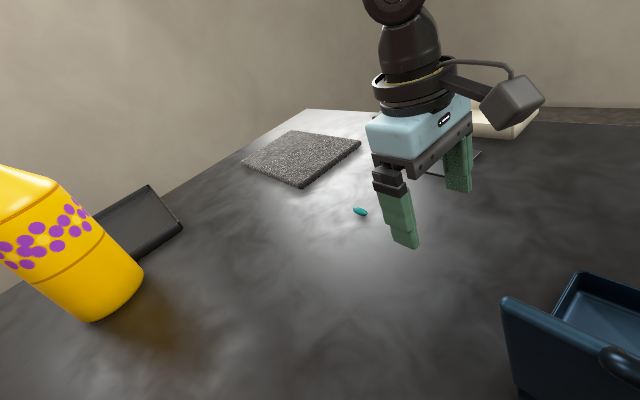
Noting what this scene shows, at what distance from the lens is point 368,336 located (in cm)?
29.5

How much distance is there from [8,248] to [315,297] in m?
0.38

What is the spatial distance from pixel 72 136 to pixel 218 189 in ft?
4.14

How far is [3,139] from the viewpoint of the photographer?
1.31 meters

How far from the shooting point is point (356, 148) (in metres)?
0.63

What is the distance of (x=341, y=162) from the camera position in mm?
606

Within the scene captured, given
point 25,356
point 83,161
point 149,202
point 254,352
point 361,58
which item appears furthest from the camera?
point 361,58

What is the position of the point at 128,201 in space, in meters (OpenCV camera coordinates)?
(-0.530, 0.004, 0.820)

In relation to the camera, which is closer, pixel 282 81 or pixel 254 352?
pixel 254 352

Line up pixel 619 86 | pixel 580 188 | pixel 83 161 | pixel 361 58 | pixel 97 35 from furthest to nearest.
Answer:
pixel 361 58, pixel 619 86, pixel 83 161, pixel 97 35, pixel 580 188

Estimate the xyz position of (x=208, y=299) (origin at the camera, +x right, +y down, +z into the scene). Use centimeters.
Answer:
(-15.5, 13.9, 41.3)

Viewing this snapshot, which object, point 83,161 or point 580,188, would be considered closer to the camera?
point 580,188

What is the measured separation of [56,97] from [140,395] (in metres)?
1.63

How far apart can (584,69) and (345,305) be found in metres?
2.23

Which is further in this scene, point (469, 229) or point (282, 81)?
point (282, 81)

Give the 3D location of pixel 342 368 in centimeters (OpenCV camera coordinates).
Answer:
(2.1, 15.8, 27.9)

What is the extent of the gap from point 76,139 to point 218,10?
3.380 ft

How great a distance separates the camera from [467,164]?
0.33 metres

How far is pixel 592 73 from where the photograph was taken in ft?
5.59

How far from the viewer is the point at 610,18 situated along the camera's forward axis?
5.017 ft

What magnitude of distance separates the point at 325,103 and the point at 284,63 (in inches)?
17.64

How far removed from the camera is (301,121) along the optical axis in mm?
903

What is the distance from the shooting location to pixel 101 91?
1.48 metres
